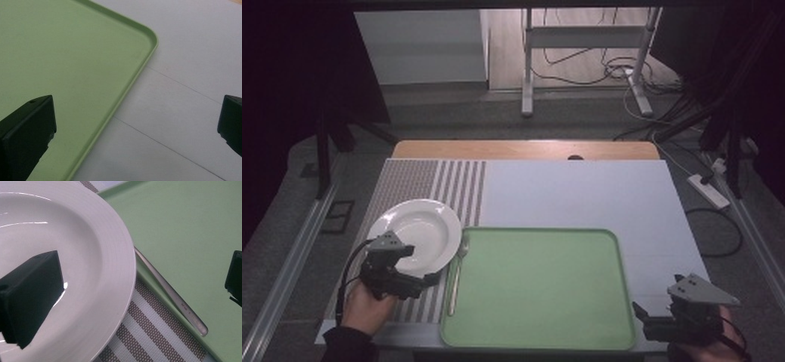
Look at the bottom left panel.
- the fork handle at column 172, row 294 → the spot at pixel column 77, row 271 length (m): 0.101
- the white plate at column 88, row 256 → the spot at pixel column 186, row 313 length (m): 0.116
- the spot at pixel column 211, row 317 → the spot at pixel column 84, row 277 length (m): 0.142
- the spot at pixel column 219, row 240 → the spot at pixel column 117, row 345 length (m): 0.197
